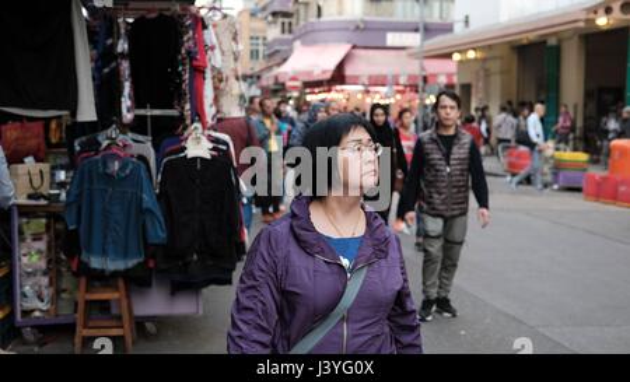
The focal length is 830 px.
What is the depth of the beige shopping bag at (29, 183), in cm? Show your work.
Endpoints: (10, 176), (50, 176)
Actual size ~ 31.5 cm
Apparent size = 50 - 10 = 40 px
Distance from the camera = focal length * actual size / apparent size = 830 * 31.5 / 40 = 653.6 cm
